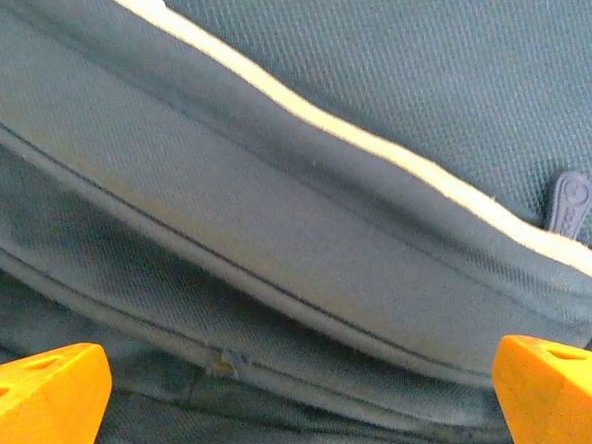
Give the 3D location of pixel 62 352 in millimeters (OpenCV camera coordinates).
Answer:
(-51, 29, 85)

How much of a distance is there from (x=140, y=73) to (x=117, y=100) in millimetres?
10

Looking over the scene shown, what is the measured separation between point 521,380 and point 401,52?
0.318ft

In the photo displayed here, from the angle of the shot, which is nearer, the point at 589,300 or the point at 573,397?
the point at 573,397

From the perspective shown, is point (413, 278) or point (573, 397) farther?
point (413, 278)

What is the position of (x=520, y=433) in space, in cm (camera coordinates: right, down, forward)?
(4.9, 4.6, 8.5)

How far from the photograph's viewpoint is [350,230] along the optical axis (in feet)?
0.382

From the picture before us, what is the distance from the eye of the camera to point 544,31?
13.4cm

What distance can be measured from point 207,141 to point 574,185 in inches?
4.65

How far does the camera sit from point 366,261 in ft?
0.375

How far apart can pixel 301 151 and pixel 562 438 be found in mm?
87

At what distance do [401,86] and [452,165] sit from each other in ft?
0.096

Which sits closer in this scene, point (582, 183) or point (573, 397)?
point (573, 397)

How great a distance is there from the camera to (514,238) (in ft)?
0.391

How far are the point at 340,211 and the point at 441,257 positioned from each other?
0.112 ft

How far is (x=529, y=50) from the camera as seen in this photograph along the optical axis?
0.133 meters

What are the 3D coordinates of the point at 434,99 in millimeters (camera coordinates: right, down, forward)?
(43, -39, 122)

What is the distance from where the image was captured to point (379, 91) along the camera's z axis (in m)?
0.119

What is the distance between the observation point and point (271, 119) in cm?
11.0

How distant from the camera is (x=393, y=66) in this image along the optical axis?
12.1cm

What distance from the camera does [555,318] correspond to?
12.4cm
